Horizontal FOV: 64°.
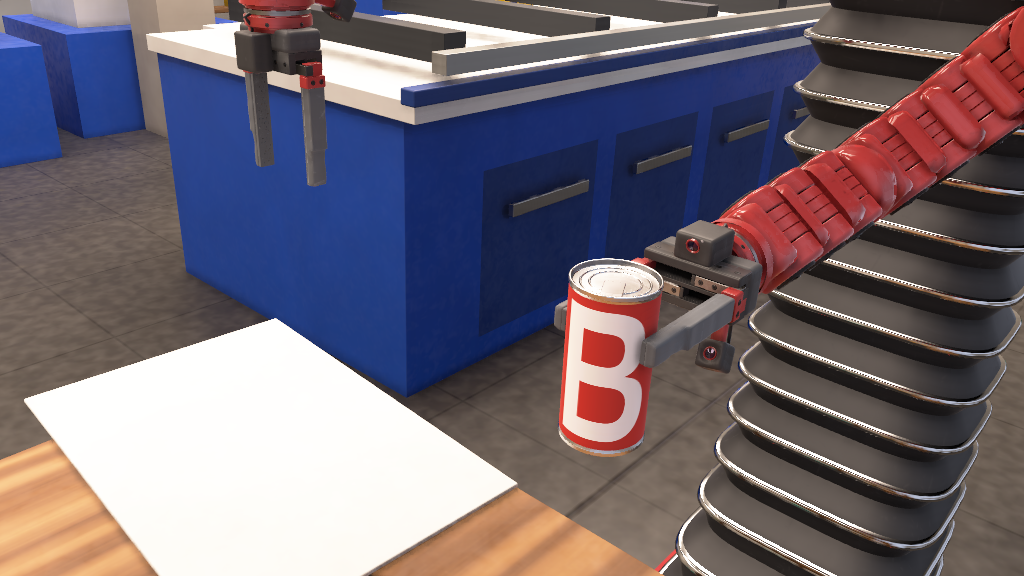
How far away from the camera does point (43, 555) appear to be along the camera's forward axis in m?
0.68

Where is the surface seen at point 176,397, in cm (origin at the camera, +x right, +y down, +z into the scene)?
(-36.5, 11.9, 89.1)

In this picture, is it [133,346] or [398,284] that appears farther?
[133,346]

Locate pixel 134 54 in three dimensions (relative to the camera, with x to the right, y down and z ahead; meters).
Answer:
(-2.084, -1.289, 4.524)

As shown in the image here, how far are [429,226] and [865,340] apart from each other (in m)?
1.25

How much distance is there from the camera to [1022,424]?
228.8cm

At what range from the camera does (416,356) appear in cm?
224.5

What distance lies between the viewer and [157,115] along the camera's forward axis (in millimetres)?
4545

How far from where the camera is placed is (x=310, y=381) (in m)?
0.93

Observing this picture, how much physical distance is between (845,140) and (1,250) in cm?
315.8

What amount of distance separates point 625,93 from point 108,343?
177.1 cm

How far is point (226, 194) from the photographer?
2.60 metres

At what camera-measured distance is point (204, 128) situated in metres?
2.57

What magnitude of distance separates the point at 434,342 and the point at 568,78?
2.686 ft

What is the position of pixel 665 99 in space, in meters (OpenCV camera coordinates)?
(0.528, -0.648, 2.818)

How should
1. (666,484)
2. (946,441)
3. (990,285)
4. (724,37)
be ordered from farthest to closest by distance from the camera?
(724,37) > (666,484) > (946,441) > (990,285)

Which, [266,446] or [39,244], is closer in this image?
[266,446]

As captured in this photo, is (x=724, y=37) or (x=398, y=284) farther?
(x=724, y=37)

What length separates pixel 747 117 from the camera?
3350 millimetres

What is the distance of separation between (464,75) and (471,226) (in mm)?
405

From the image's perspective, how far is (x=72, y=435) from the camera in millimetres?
821

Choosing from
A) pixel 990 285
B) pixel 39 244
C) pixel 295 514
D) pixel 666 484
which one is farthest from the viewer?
pixel 39 244

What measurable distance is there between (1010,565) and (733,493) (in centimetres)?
94.1
